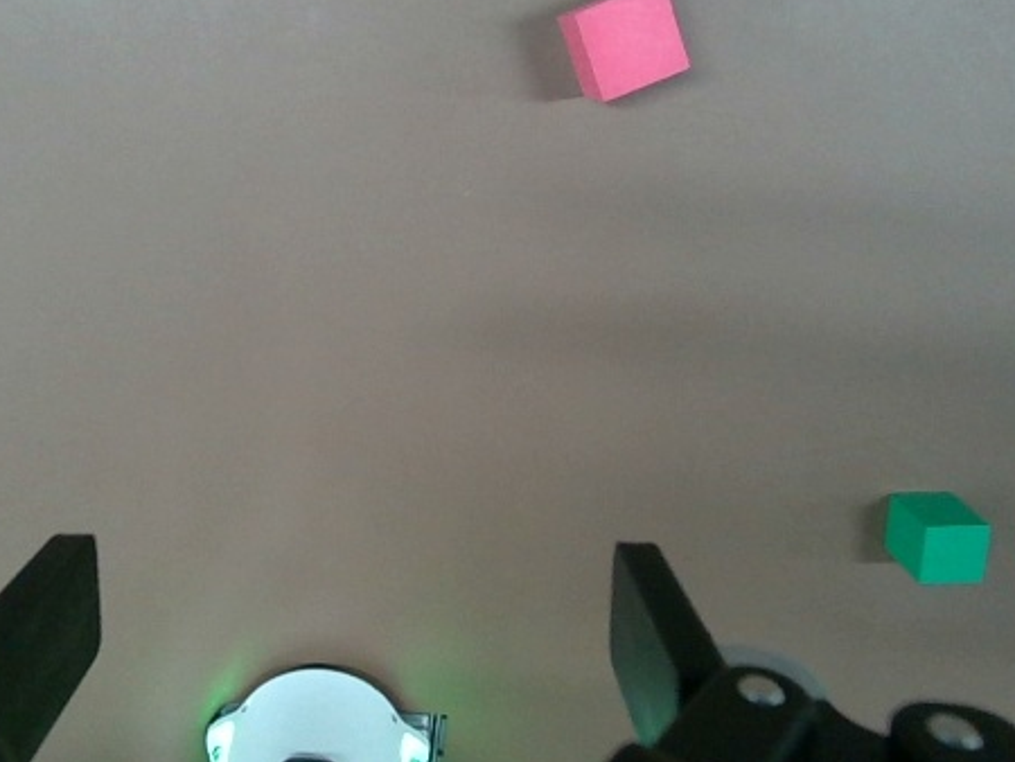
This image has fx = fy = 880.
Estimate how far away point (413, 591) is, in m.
0.713
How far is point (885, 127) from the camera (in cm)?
62.6
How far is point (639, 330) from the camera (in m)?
0.661
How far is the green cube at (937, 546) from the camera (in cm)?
67.5
